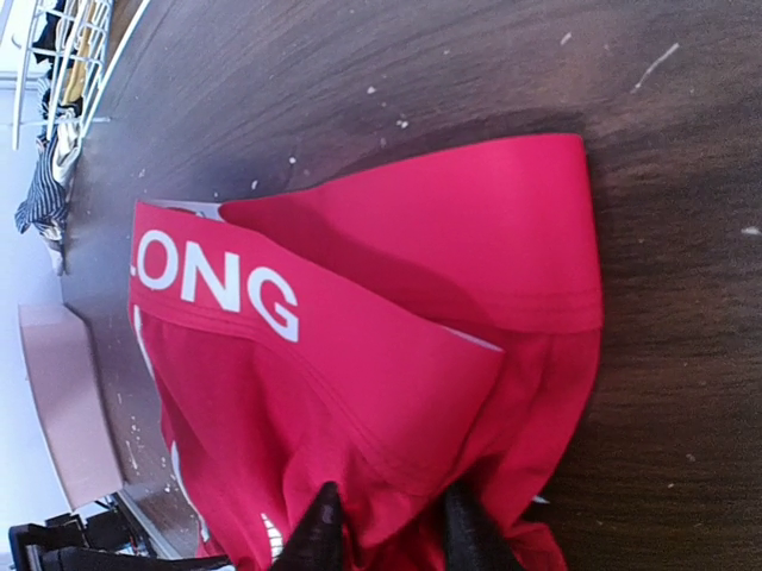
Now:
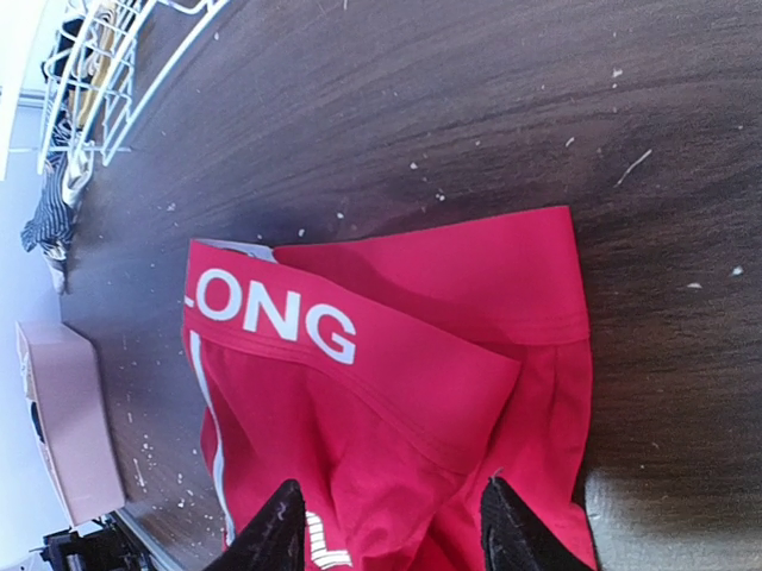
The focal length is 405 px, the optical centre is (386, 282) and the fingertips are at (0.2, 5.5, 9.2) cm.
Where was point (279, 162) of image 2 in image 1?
[233, 108]
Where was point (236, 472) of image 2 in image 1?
[188, 463]
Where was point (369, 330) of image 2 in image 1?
[311, 300]
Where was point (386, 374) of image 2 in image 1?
[330, 353]
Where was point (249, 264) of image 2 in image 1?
[187, 223]
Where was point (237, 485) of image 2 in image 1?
[196, 477]
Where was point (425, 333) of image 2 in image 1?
[373, 307]
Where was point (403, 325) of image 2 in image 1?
[348, 295]
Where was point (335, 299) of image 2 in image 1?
[274, 261]
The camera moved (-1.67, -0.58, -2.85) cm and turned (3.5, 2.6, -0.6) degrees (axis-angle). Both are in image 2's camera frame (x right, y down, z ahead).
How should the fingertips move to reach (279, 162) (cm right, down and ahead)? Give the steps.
Same point in image 1: (233, 108)
Lens distortion: too large to triangulate
Estimated depth ≈ 16.6 cm
Right of the camera ≈ -4.7 cm
Down from the camera ≈ -5.2 cm
Offset = (right, down, depth) - fingertips = (-4.7, -5.2, 16.6) - (0.2, 5.5, 9.2) = (-4.9, -10.7, 7.4) cm
If I closed now, would that point be between the fingertips? no
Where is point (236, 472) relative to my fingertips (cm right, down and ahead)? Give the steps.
Same point in image 1: (188, 463)
Lens distortion: too large to triangulate
Estimated depth ≈ 15.0 cm
Right of the camera ≈ -6.3 cm
Down from the camera ≈ 8.0 cm
Offset = (right, down, depth) - fingertips = (-6.3, 8.0, 15.0) - (0.2, 5.5, 9.2) = (-6.5, 2.5, 5.8) cm
If I closed now, would that point be between the fingertips? no
